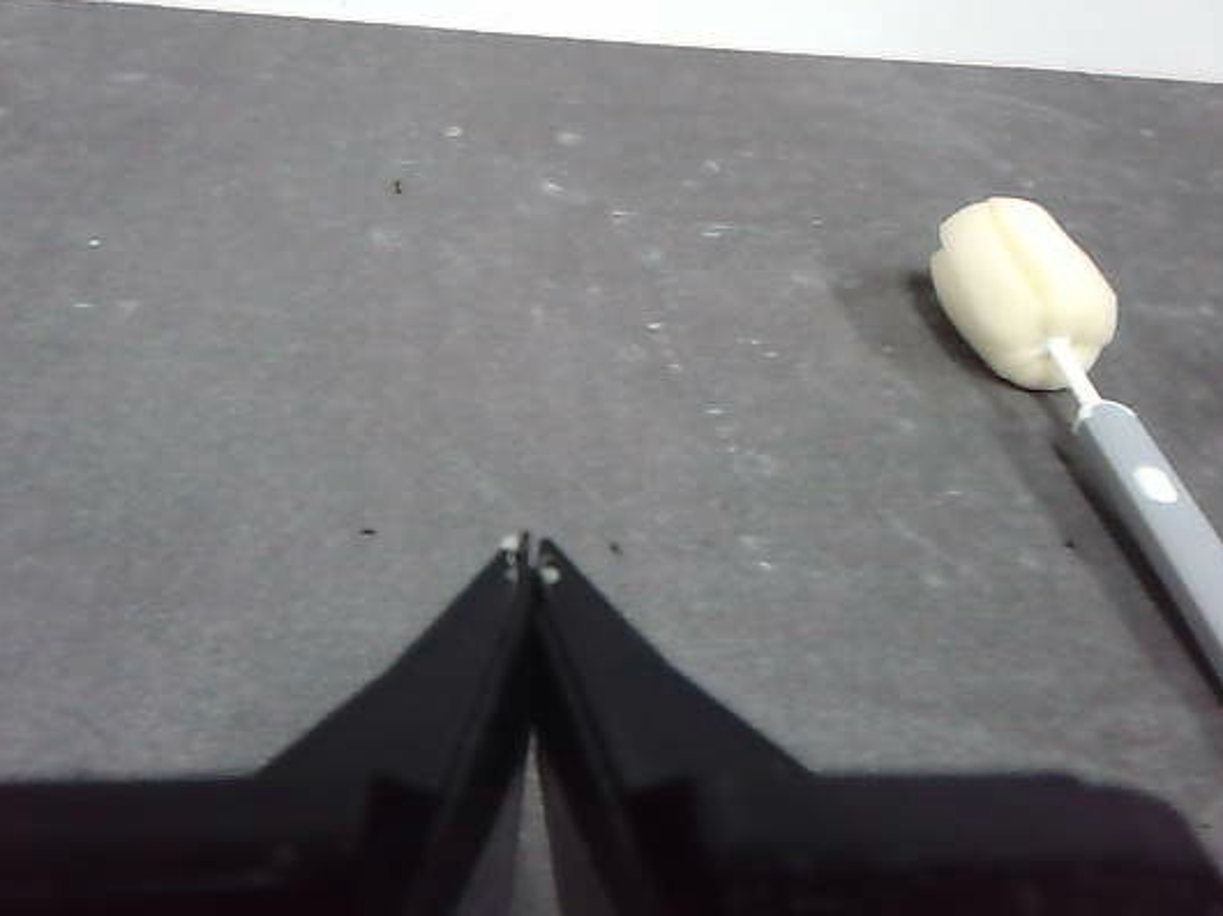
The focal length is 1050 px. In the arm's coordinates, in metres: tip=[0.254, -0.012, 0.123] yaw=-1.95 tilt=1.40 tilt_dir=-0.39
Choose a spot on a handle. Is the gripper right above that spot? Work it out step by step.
Handle: at (1182, 545)
Spot straight below the gripper: below the picture
Error right in the picture ≈ 0.200 m
Error up in the picture ≈ 0.138 m
Picture right, in the arm's axes = (cos(yaw), sin(yaw)) = (cos(-1.95), sin(-1.95)) = (-0.370, -0.929)
Picture up, in the arm's axes = (-sin(yaw), cos(yaw)) = (0.929, -0.370)
Move = error right × picture right + error up × picture up = 0.200 × (-0.370, -0.929) + 0.138 × (0.929, -0.370) = (0.054, -0.237) m
New position = tip + move = (0.254, -0.012) + (0.054, -0.237) = (0.308, -0.249) m
Length of the move = √(0.054² + (-0.237)²) = 0.243 m
Lined up (within 0.02 m)? 0.243 ≥ 0.02, so no
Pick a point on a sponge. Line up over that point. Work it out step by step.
Sponge: at (1016, 287)
Spot straight below the gripper: below the picture
Error right in the picture ≈ 0.189 m
Error up in the picture ≈ 0.253 m
Picture right, in the arm's axes = (cos(yaw), sin(yaw)) = (cos(-1.95), sin(-1.95)) = (-0.370, -0.929)
Picture up, in the arm's axes = (-sin(yaw), cos(yaw)) = (0.929, -0.370)
Move = error right × picture right + error up × picture up = 0.189 × (-0.370, -0.929) + 0.253 × (0.929, -0.370) = (0.165, -0.269) m
New position = tip + move = (0.254, -0.012) + (0.165, -0.269) = (0.419, -0.281) m
Length of the move = √(0.165² + (-0.269)²) = 0.316 m
Lined up to begin with (within 0.02 m)? 0.316 ≥ 0.02, so no
